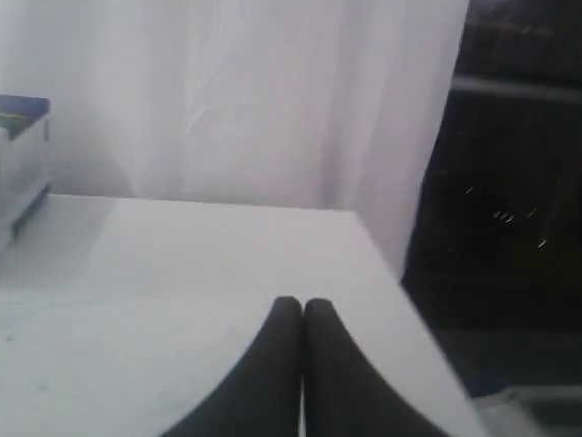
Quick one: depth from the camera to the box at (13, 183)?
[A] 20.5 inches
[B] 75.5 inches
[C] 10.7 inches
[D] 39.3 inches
[A]
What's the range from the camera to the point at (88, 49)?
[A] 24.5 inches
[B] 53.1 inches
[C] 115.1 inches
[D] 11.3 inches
[A]
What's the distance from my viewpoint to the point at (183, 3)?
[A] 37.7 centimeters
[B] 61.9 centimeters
[B]
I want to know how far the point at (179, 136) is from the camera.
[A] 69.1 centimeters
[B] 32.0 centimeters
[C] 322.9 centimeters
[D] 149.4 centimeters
[A]
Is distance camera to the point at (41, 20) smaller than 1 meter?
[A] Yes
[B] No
[A]
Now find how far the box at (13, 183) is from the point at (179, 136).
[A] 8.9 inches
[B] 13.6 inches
[A]
